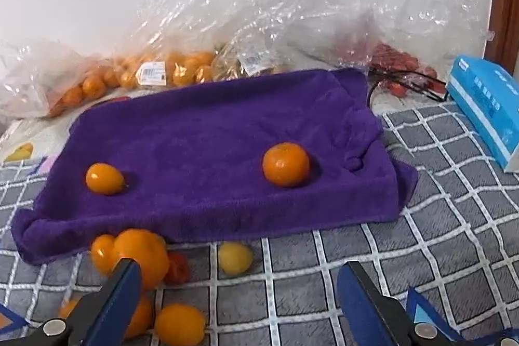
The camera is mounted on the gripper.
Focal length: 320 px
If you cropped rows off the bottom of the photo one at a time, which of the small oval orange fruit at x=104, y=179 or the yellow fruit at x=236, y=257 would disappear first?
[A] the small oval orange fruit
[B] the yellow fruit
B
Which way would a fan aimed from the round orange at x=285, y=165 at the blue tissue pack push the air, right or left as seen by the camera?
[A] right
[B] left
A
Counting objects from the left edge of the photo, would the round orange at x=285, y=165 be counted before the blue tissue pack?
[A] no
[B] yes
B
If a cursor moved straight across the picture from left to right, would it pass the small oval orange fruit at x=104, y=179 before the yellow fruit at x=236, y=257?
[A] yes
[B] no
A
